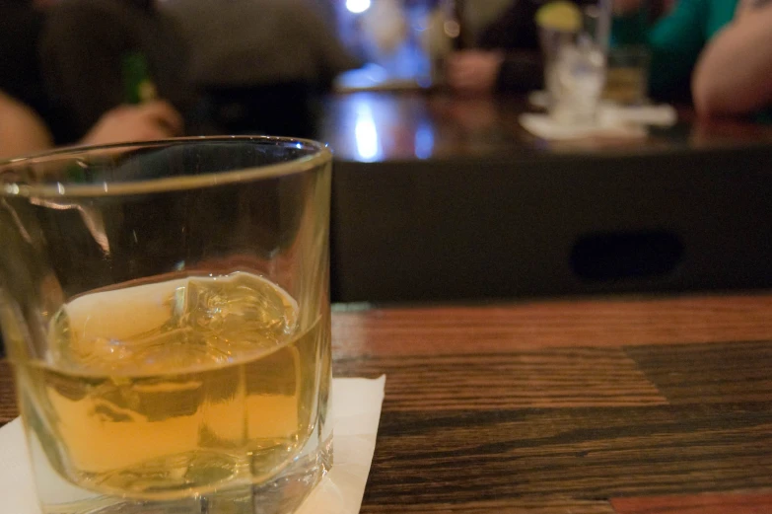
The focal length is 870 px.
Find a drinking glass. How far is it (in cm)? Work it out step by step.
Pixel: (627, 75)
Edge pixels: (624, 104), (631, 46)
Apparent size = √((631 - 624)² + (104 - 46)²) = 58 px
Physical size ≈ 8.8 cm
Distance from the camera = focal length · physical size / apparent size = 870 · 8.8 / 58 = 132.0 cm
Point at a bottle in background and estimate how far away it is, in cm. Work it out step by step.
Pixel: (137, 79)
Edge pixels: (132, 52), (142, 103)
Apparent size = √((142 - 132)² + (103 - 52)²) = 52 px
Physical size ≈ 7.7 cm
Distance from the camera = focal length · physical size / apparent size = 870 · 7.7 / 52 = 128.8 cm
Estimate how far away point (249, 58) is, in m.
1.658
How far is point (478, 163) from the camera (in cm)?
96.6
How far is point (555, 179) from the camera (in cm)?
97.1
